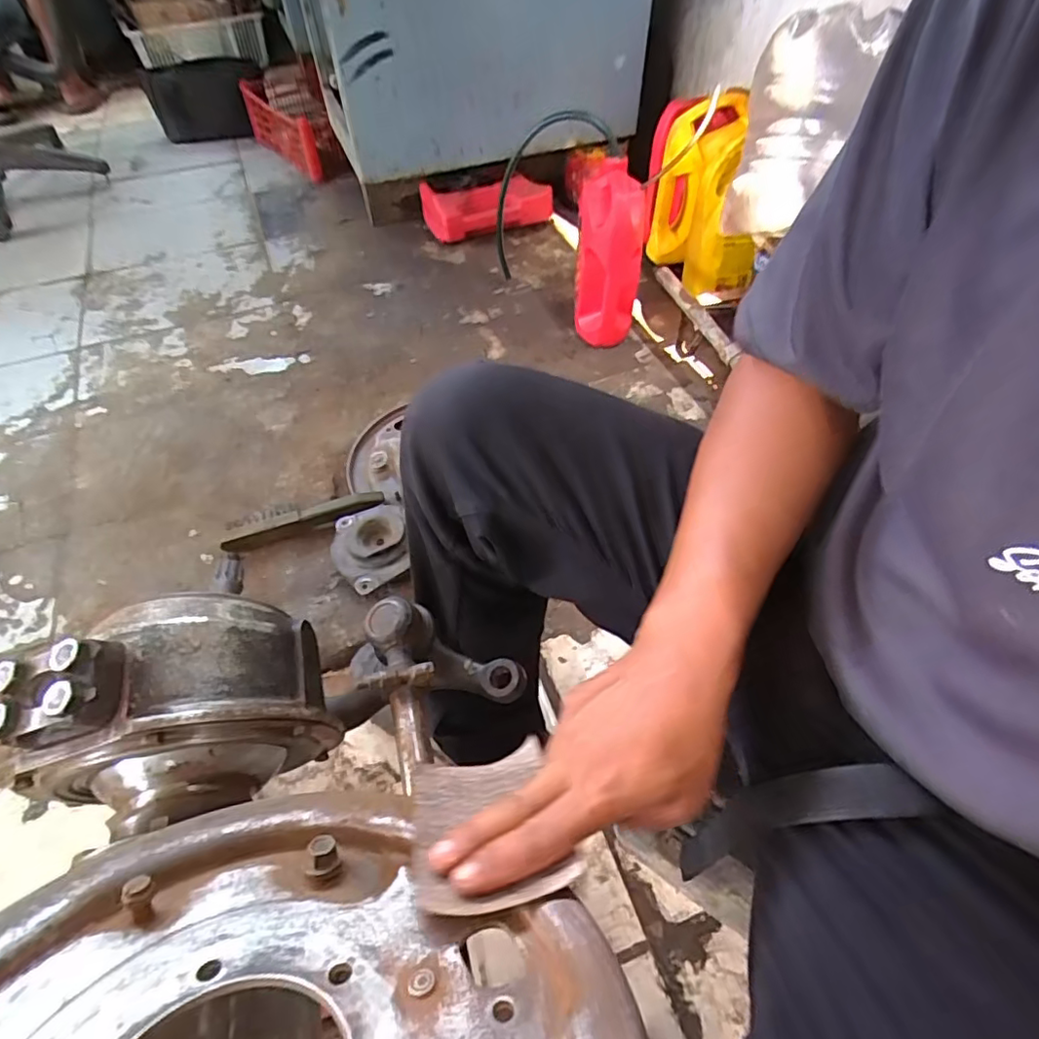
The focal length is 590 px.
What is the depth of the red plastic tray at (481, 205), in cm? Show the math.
Edge pixels: (422, 214), (553, 203)
Actual span: about 29.2 cm
Apparent span = sqrt((553 - 422)^2 + (214 - 203)^2) = 131 px
Distance from the camera = focal length * actual span / apparent span = 590 * 29.2 / 131 = 131.5 cm
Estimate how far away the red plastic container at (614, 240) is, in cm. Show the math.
Edge pixels: (614, 157), (606, 347)
Actual span: about 34.9 cm
Apparent span = sqrt((614 - 606)^2 + (347 - 157)^2) = 190 px
Distance from the camera = focal length * actual span / apparent span = 590 * 34.9 / 190 = 108.4 cm
